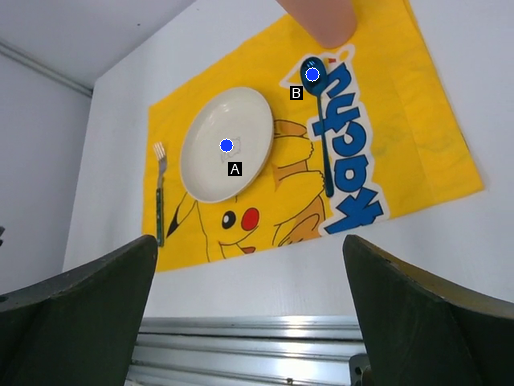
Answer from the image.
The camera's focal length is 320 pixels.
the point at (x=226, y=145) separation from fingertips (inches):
15.5
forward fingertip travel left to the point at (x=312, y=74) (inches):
13.0
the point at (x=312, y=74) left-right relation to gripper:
right
